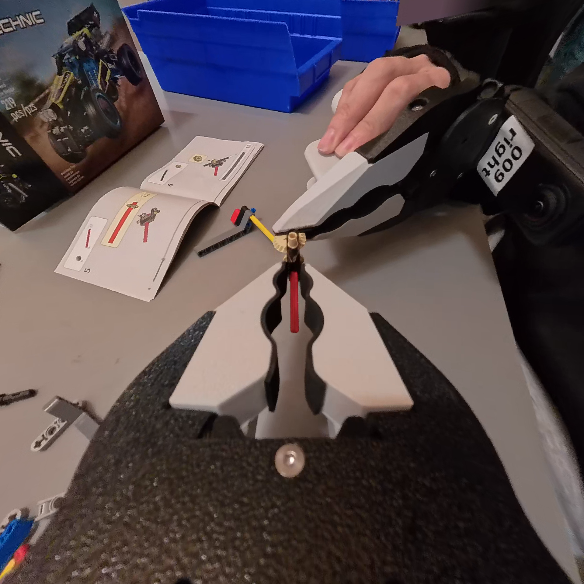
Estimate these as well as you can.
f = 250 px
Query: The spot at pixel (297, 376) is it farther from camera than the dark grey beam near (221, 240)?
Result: No
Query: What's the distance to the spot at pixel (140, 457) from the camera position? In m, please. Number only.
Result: 0.054
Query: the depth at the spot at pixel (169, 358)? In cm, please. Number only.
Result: 7.7
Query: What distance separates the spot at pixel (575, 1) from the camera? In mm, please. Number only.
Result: 673
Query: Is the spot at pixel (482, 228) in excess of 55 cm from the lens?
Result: No
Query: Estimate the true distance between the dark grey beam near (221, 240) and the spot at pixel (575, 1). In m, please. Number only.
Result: 1.213
